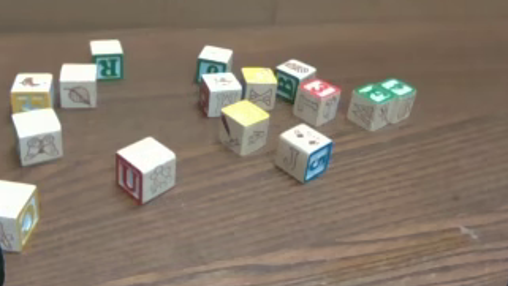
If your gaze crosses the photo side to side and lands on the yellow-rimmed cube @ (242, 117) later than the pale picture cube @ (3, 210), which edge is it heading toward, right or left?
right

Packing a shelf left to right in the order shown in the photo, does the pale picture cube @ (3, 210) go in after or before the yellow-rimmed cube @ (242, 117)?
before

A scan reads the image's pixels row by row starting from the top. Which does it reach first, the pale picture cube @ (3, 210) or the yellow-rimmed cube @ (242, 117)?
the yellow-rimmed cube

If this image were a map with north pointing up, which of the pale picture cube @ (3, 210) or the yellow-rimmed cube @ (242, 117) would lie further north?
the yellow-rimmed cube

